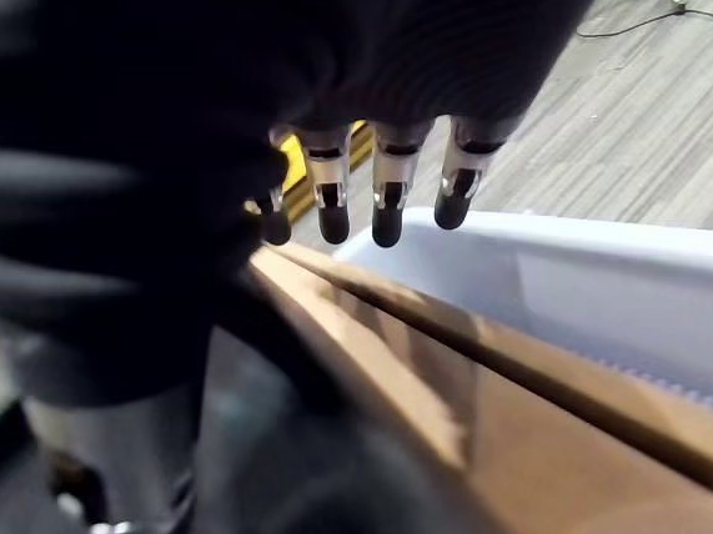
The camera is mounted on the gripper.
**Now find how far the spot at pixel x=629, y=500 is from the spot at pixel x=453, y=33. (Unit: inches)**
Looks like 4.3 in.

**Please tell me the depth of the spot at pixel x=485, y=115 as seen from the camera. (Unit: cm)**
It's about 12.9 cm away.

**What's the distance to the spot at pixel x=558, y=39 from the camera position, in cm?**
About 10.4 cm.

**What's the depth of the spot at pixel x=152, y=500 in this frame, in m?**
It's roughly 0.089 m from the lens.

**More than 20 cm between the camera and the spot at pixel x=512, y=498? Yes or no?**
no

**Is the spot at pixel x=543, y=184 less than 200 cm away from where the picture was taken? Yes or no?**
yes

